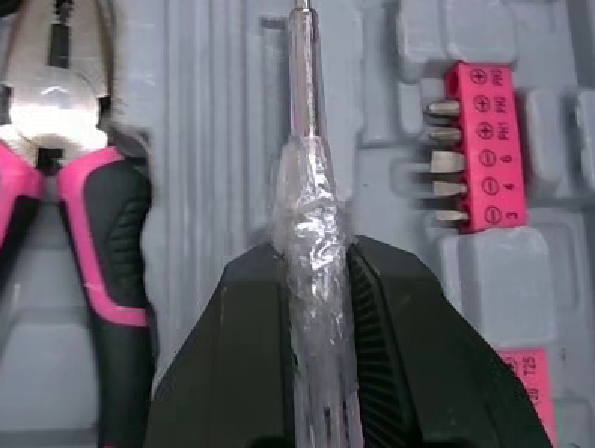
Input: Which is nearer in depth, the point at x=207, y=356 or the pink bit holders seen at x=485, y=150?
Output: The nearer one is the point at x=207, y=356.
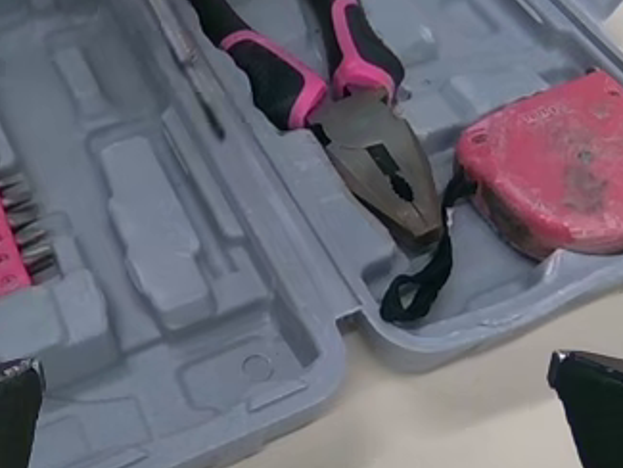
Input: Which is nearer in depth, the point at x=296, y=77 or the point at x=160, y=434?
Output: The nearer one is the point at x=160, y=434.
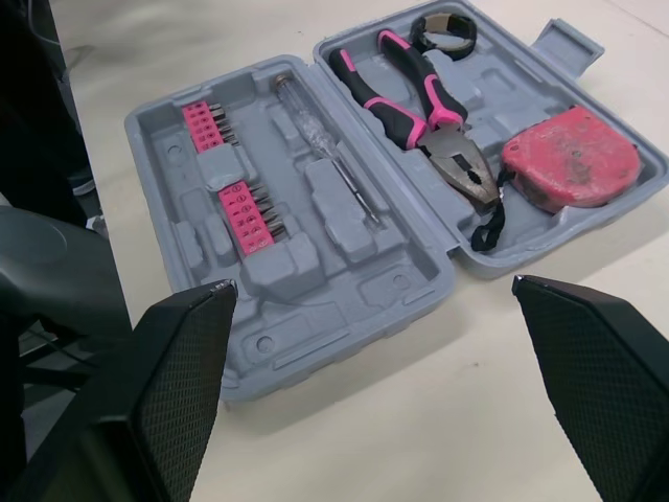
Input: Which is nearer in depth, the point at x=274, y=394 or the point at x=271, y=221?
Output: The nearer one is the point at x=274, y=394.
